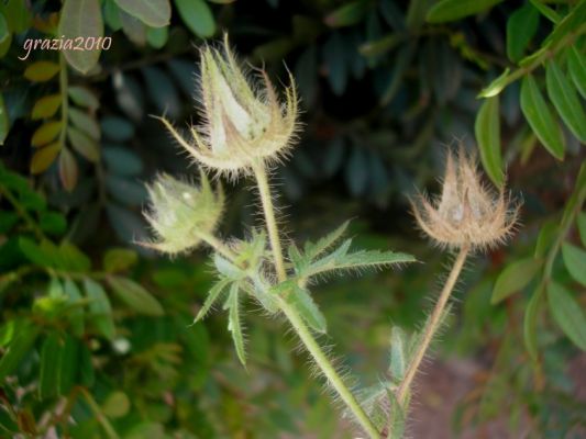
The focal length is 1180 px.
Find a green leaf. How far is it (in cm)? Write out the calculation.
Location: (489, 139)
Endpoints: (486, 99), (498, 187)
Apparent span = √((498 − 486)² + (187 − 99)²) = 89 px
Real span ≈ 1.9 cm
Distance from the camera = focal length × real span / apparent span = 1180 × 1.9 / 89 = 25.2 cm
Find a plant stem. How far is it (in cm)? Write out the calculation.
Location: (432, 324)
Endpoints: (398, 402), (466, 245)
Apparent span = √((466 − 398)² + (402 − 245)²) = 171 px
Real span ≈ 3.5 cm
Distance from the camera = focal length × real span / apparent span = 1180 × 3.5 / 171 = 24.2 cm
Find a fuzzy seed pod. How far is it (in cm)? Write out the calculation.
Location: (239, 117)
Endpoints: (209, 46), (257, 164)
Apparent span = √((257 − 209)² + (164 − 46)²) = 127 px
Real span ≈ 2.5 cm
Distance from the camera = focal length × real span / apparent span = 1180 × 2.5 / 127 = 23.2 cm
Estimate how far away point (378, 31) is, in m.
0.313
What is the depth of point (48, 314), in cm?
27.0
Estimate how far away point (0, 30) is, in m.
0.239
